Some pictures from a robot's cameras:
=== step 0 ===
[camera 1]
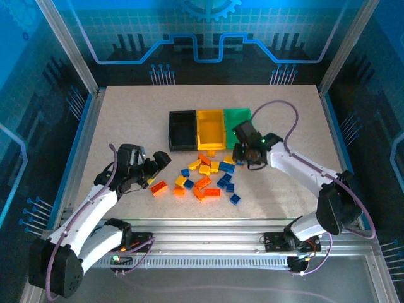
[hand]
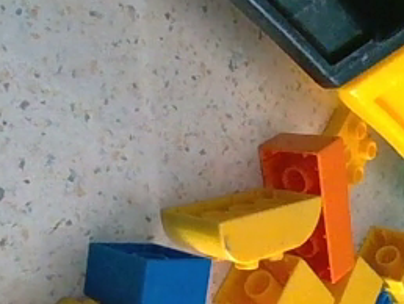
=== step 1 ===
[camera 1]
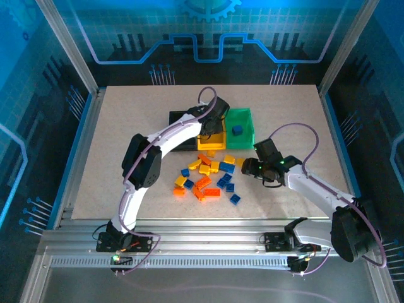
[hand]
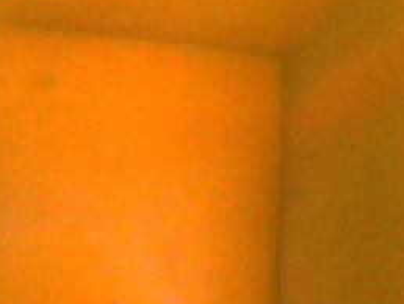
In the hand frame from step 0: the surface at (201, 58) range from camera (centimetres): 24.7
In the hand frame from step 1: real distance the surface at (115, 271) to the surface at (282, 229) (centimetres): 5.1
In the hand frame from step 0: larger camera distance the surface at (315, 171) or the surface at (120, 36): surface at (315, 171)
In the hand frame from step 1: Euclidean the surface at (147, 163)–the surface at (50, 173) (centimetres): 2.8
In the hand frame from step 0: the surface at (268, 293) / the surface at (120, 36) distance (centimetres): 11.9
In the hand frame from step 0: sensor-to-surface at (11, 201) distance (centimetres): 19.1
